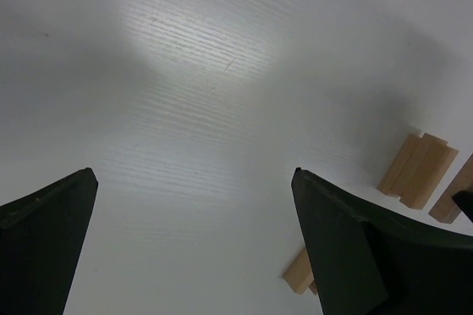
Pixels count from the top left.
**Question:** How far away from the fingertips is the light-tan wood block located at x=445, y=211 in cm?
**Answer:** ~30.3 cm

